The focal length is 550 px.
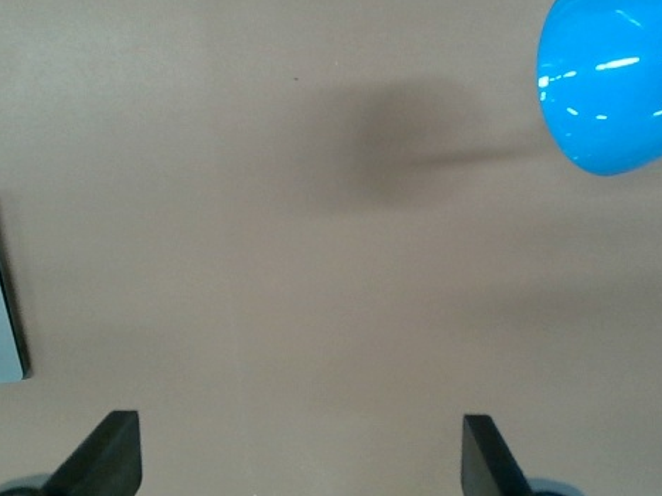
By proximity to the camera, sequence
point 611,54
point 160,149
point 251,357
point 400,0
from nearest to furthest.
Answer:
1. point 611,54
2. point 400,0
3. point 160,149
4. point 251,357

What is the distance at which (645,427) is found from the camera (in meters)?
0.604

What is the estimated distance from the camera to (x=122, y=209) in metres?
0.565

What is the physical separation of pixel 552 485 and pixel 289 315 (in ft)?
1.167

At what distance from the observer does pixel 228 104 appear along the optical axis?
1.759ft

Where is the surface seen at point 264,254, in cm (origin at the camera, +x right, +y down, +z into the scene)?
(-6.9, 0.6, 57.2)

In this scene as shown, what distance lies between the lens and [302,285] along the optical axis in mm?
578

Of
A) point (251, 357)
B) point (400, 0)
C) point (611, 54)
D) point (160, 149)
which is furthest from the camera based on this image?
point (251, 357)

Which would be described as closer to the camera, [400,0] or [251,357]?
[400,0]

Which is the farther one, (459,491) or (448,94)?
(459,491)

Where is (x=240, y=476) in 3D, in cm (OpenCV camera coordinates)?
(-10.3, 26.0, 63.5)

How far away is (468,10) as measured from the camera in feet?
1.665

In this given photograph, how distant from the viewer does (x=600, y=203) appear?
0.547 meters

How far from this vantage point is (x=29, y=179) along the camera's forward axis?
0.560 m

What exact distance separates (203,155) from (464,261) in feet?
0.941

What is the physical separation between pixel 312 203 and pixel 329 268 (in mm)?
71

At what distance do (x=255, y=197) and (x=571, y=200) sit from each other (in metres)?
0.320

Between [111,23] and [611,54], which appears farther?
[111,23]

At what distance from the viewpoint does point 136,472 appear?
0.505ft

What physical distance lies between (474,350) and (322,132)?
281 mm

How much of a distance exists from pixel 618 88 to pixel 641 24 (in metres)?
0.033

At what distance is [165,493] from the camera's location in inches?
25.32

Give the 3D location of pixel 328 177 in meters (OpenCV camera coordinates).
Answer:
(-0.003, -0.071, 0.550)
